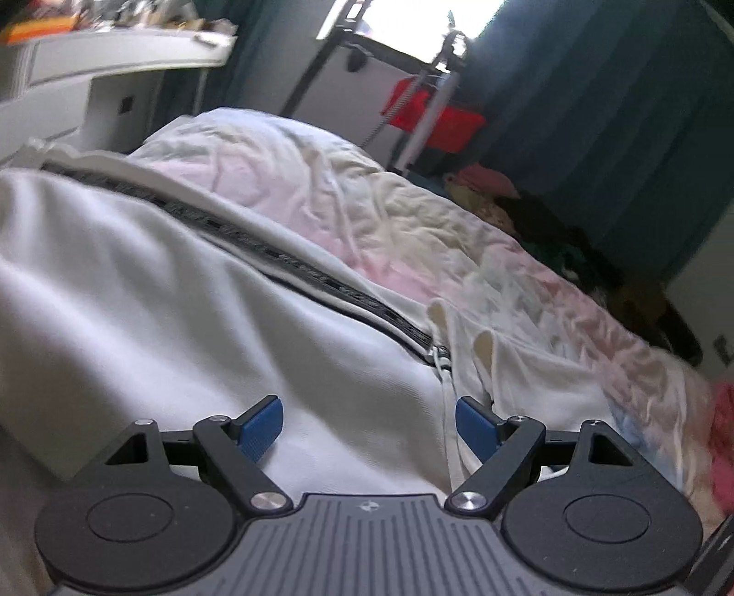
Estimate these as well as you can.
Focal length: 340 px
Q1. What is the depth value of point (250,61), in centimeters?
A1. 131.4 cm

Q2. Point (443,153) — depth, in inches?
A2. 55.0 in

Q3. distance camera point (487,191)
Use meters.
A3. 1.279 m

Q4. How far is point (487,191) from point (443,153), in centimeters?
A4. 28.9 cm

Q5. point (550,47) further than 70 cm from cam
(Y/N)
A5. Y

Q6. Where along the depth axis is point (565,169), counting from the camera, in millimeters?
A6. 1318 mm

